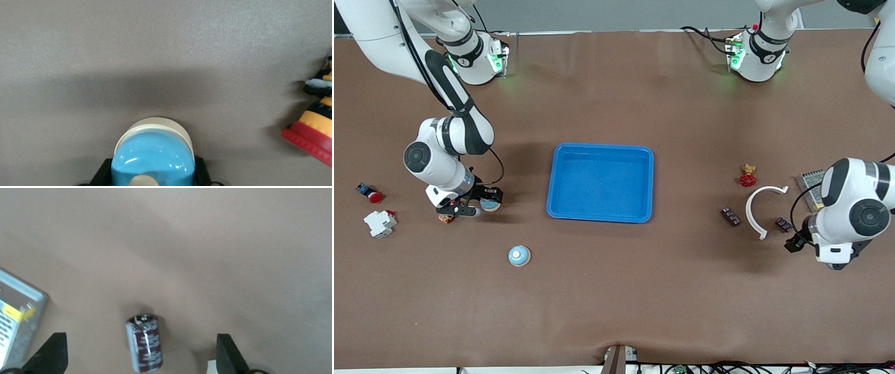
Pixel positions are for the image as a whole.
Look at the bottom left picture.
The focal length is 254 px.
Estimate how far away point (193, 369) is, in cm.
25.0
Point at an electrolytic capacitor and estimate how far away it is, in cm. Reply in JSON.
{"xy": [144, 343], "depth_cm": 23.4}
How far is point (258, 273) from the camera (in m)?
0.225
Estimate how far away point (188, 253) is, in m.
0.235
